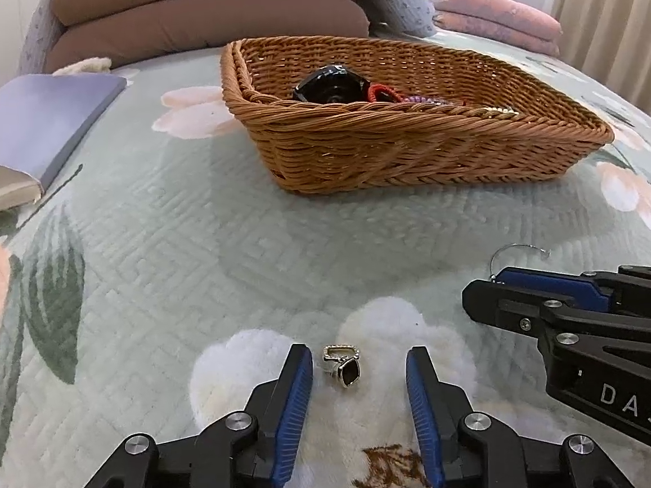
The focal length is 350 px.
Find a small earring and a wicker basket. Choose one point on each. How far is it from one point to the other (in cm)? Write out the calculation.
Small earring: at (342, 358), depth ≈ 12.2 cm
Wicker basket: at (314, 148), depth ≈ 15.5 cm
Difference in the image plane ≈ 9.0 cm
Depth difference = 15.5 - 12.2 = 3.3 cm
Straight-line distance = √(difference in the image plane² + depth difference²) = √(9.0² + 3.3²) = 9.6 cm
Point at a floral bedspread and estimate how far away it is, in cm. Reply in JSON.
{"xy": [95, 316], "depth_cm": 12.2}
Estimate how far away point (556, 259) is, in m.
0.19
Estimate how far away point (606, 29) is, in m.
1.23
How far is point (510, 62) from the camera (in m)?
0.72
